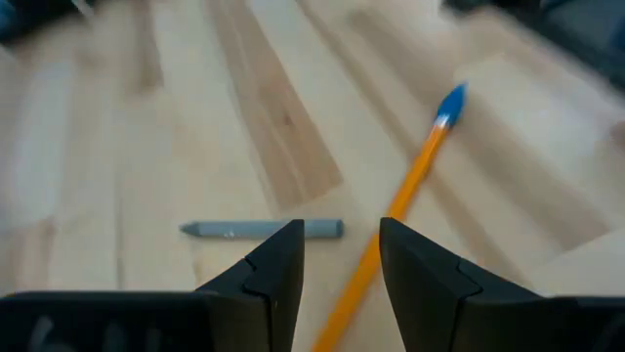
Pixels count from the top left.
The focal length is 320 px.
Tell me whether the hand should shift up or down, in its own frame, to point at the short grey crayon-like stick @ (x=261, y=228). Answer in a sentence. In the end effector's frame, the vertical direction toward the short grey crayon-like stick @ (x=261, y=228) is down.
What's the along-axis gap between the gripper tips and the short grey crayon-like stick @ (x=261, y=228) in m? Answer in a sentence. The approach depth from the fingertips to the short grey crayon-like stick @ (x=261, y=228) is about 0.044 metres.
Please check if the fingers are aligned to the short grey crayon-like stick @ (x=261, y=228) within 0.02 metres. no
